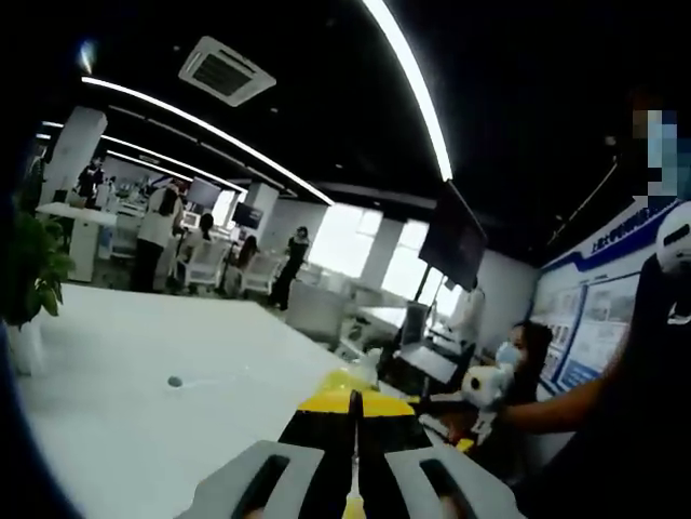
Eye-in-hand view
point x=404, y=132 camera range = 238.2cm.
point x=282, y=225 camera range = 607.9cm.
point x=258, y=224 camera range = 342.4cm.
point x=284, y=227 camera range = 604.7cm.
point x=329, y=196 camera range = 546.3cm.
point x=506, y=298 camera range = 362.1cm.
